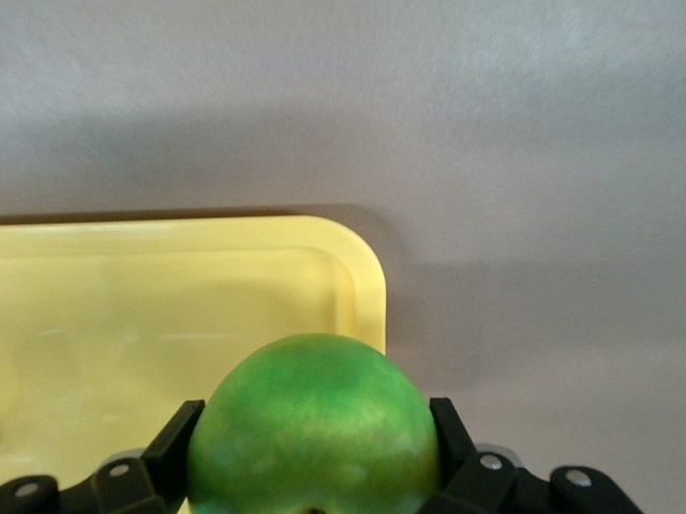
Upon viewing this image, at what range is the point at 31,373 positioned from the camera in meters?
0.236

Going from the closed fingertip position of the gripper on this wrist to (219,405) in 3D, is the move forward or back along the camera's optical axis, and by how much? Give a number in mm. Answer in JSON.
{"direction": "back", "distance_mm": 41}

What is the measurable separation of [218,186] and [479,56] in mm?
134

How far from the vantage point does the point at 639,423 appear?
25.5 centimetres

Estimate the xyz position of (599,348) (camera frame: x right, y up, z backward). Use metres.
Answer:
(0.145, -0.051, -0.235)

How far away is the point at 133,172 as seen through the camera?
0.199 meters

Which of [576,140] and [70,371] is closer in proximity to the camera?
[576,140]

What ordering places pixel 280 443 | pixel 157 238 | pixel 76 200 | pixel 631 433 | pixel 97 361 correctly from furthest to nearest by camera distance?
pixel 631 433
pixel 97 361
pixel 76 200
pixel 157 238
pixel 280 443

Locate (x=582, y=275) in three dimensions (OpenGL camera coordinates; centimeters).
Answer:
(12.6, -0.9, -21.9)

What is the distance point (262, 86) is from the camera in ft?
0.607

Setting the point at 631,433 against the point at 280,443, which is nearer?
the point at 280,443

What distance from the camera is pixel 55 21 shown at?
176mm

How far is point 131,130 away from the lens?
0.629ft

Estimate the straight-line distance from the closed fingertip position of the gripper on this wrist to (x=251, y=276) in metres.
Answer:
0.080

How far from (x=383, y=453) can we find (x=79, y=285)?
7.34 inches

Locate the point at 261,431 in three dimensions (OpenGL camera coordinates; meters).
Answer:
(-0.023, -0.046, -0.111)

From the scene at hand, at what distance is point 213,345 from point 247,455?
0.128 metres

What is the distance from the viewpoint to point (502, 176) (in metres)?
0.200

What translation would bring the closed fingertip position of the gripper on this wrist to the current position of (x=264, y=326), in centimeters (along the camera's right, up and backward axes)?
(-3.3, 2.3, -6.1)

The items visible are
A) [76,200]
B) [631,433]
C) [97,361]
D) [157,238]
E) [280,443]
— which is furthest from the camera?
[631,433]

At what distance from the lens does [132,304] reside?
0.723ft

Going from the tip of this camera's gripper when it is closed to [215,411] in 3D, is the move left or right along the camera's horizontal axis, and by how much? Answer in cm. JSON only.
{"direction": "left", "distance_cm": 2.7}

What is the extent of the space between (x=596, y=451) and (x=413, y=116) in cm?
24.1

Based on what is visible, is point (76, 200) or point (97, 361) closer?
point (76, 200)

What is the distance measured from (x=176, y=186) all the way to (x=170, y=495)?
5.35 inches

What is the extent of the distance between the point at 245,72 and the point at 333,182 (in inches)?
2.46

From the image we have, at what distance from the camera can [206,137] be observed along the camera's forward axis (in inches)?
7.60
